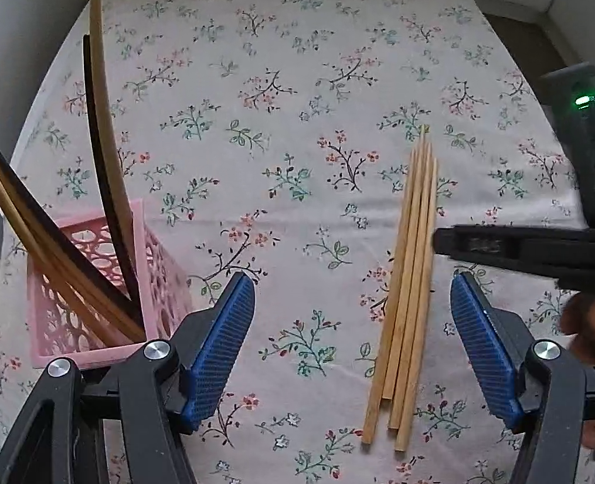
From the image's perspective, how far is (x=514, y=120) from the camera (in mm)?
317

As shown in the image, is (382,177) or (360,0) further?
(360,0)

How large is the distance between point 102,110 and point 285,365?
189 millimetres

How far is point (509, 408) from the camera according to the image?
0.065 meters

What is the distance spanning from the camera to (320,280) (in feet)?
0.858

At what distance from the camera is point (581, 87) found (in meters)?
0.110

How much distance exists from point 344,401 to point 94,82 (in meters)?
0.231

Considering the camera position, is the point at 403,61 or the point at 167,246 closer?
the point at 167,246

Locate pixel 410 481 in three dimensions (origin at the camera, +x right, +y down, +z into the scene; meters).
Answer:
(0.069, 0.171, 0.204)

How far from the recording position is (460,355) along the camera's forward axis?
23.7cm

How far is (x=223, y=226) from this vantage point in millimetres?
277

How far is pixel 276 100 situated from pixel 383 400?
0.271m

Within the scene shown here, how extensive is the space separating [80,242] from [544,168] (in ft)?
1.290

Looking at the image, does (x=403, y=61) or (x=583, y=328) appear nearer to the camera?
(x=583, y=328)

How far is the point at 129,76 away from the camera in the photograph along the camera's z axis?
330 mm

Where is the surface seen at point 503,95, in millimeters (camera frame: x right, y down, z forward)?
(226, -159, 329)

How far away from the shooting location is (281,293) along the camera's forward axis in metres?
0.258

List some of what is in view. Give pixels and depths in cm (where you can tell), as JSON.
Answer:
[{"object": "pink perforated basket", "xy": [91, 304]}, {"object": "floral tablecloth", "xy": [267, 87], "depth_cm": 32.7}]
